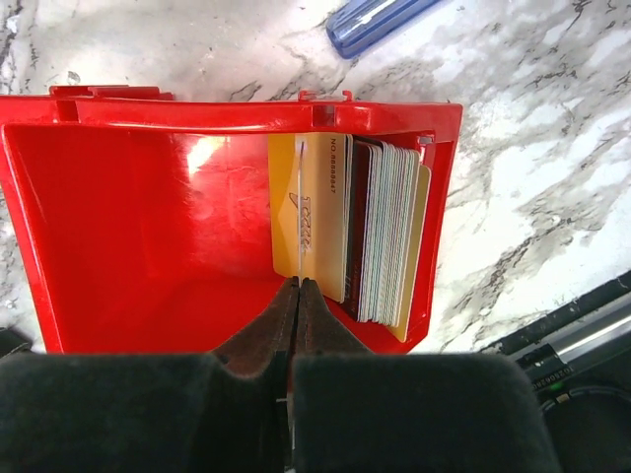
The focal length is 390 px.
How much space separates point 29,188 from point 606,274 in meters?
0.290

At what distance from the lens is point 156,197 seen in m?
0.223

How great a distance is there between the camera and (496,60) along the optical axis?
184 millimetres

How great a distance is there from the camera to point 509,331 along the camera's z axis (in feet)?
0.785

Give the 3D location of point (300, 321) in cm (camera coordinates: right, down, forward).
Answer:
(-0.5, 2.1, 10.1)

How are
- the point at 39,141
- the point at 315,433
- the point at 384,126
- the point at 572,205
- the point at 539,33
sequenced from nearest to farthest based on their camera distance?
the point at 315,433 < the point at 384,126 < the point at 39,141 < the point at 539,33 < the point at 572,205

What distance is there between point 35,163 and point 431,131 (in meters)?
0.155

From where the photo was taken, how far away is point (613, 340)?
23.7 centimetres

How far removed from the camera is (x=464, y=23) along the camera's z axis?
0.180 meters

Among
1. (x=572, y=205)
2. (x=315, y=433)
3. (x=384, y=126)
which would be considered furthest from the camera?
(x=572, y=205)

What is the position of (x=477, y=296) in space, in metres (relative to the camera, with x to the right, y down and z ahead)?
(0.096, 0.034, 0.232)

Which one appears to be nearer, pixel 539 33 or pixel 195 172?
pixel 539 33

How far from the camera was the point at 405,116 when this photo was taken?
13.5 cm

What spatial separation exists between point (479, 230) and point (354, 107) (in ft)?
0.419

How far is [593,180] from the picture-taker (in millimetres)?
201

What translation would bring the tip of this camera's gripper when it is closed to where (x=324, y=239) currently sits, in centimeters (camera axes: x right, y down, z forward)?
(0.9, -1.9, 3.0)

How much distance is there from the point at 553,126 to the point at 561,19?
0.048m

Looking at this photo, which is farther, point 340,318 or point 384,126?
point 340,318

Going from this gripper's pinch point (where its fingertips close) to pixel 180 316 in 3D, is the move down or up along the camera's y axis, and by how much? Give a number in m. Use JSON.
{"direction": "down", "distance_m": 0.022}

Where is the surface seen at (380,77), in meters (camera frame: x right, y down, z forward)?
(0.031, -0.081, 0.192)

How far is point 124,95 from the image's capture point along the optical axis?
0.548 feet

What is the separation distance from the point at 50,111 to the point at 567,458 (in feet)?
0.970

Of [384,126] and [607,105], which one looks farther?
[607,105]

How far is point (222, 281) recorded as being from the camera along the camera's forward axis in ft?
0.779

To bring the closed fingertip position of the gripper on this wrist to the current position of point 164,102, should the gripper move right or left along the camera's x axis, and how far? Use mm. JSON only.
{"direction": "left", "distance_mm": 46}

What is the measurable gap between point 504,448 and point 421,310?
163 mm

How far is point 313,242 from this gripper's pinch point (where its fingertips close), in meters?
0.037
